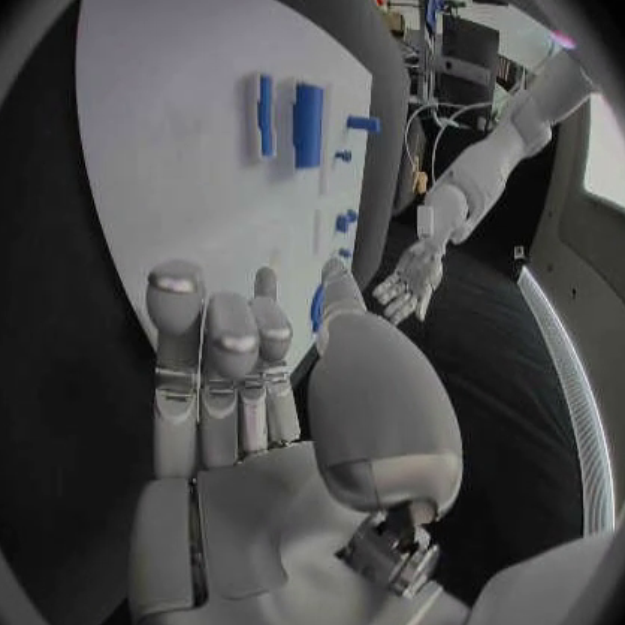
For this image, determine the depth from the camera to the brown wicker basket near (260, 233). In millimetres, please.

I can't find the brown wicker basket in this picture.

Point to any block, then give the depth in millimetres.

(308, 117), 140 mm

